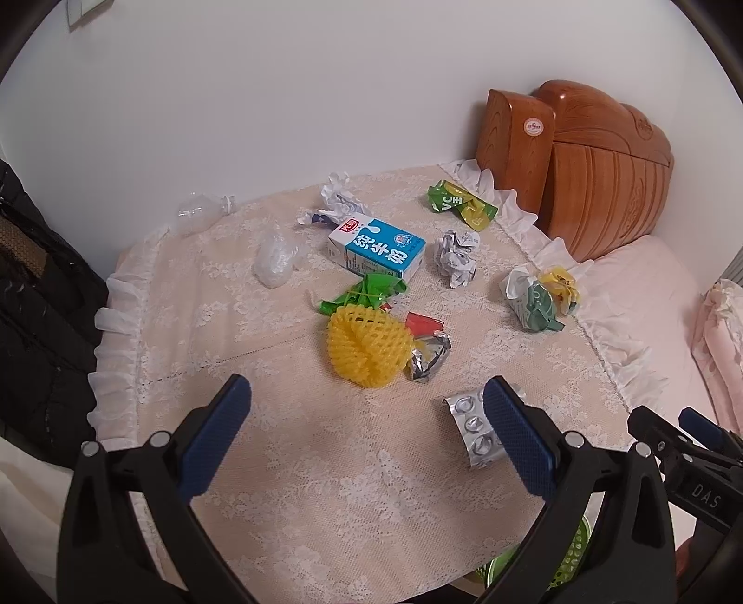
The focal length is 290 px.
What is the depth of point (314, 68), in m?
0.318
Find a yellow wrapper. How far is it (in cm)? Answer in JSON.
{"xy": [558, 282], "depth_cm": 31.2}
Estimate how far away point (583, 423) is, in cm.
23.0
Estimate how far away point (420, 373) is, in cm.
26.8
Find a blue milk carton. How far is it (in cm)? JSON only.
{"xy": [365, 244], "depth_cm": 33.4}
